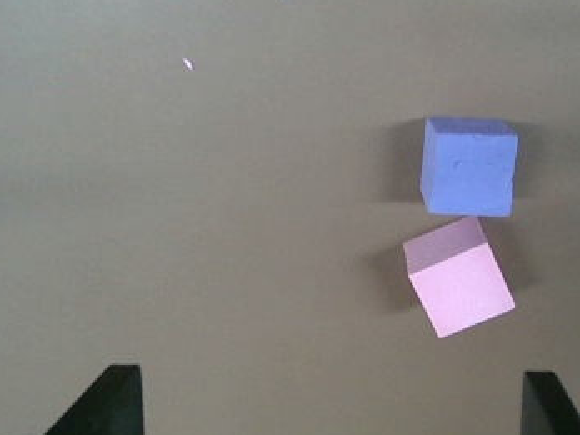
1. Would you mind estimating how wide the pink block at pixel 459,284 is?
6.3 centimeters
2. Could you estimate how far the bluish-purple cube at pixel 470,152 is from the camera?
45.2 centimeters
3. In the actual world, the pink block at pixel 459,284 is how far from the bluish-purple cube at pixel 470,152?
10.1 centimeters
